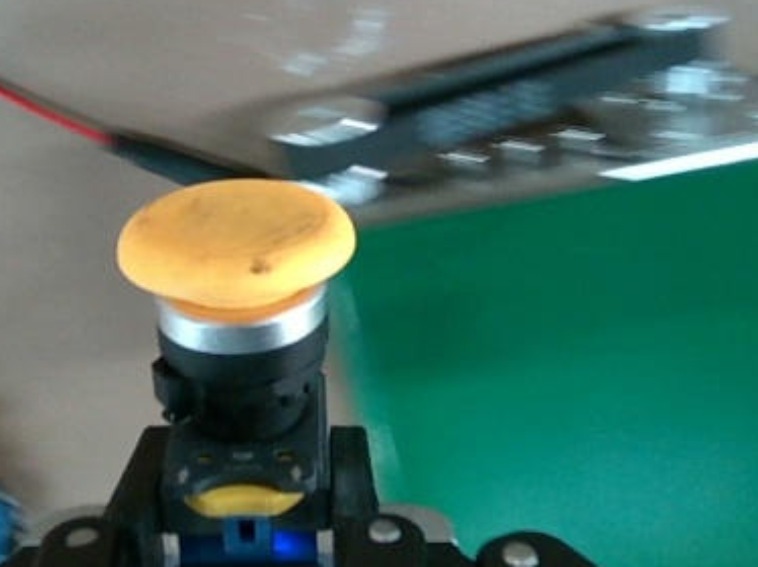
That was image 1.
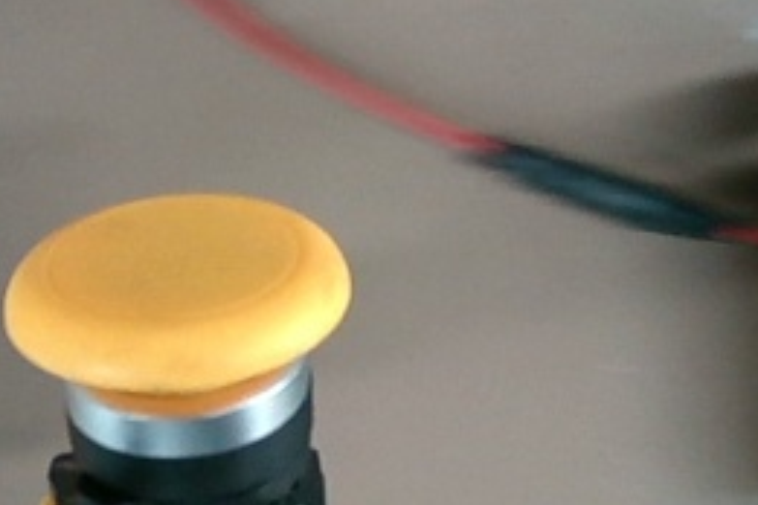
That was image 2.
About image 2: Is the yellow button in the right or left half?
Left.

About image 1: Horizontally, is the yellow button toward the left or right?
Left.

